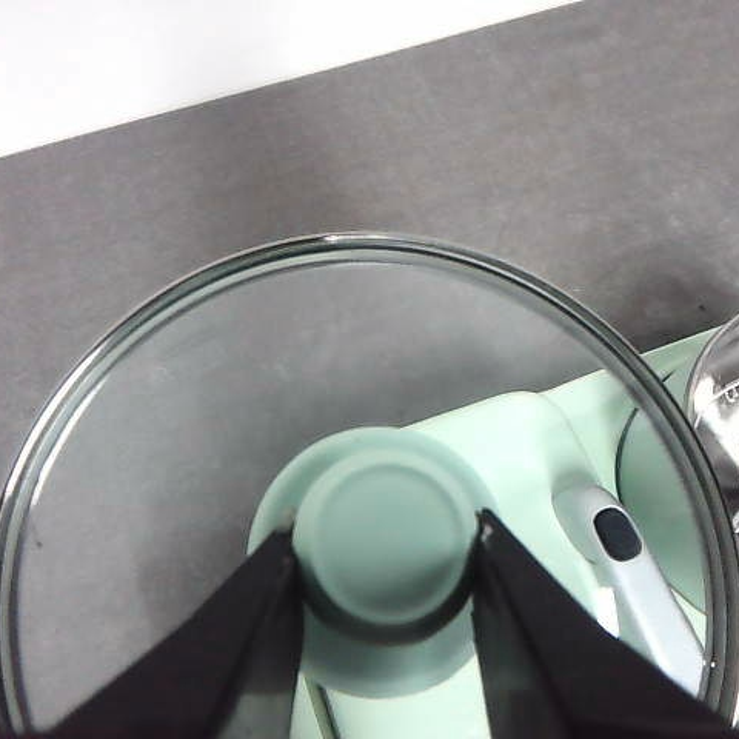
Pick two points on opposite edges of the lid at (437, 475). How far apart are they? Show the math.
Real size ≈ 15.8 cm
Edge pixels: (7, 487), (709, 468)
Size in the image = √((709 − 7)² + (487 − 468)²) = 702 px
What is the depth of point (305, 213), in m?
0.512
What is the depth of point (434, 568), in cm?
10.6
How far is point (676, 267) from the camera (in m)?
0.502
